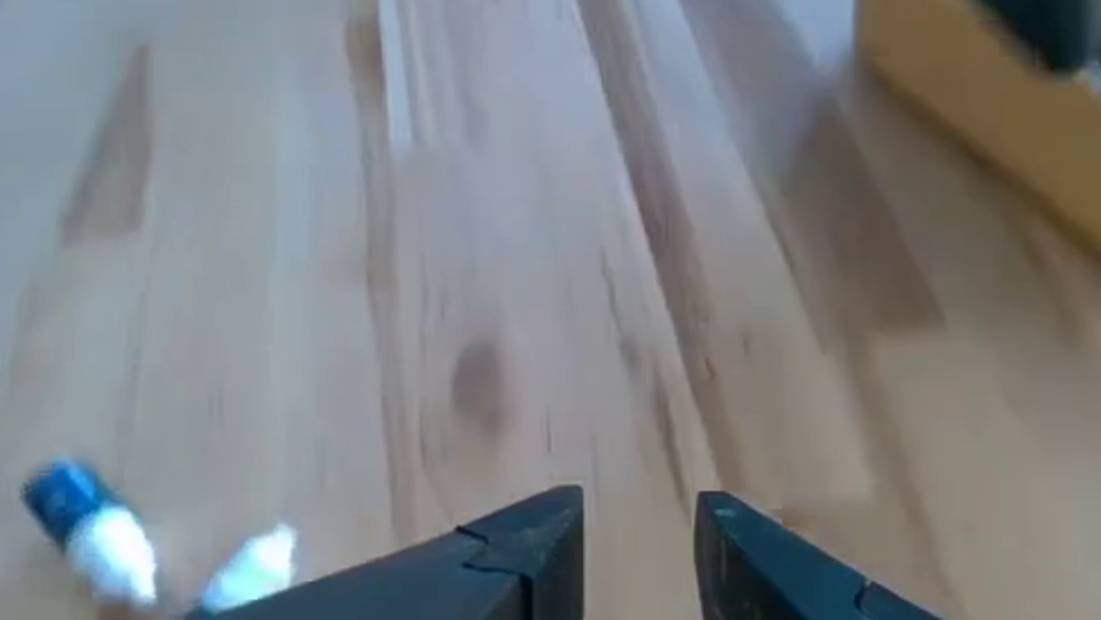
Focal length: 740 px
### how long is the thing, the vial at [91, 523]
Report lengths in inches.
2.0

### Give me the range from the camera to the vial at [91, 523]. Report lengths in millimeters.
194

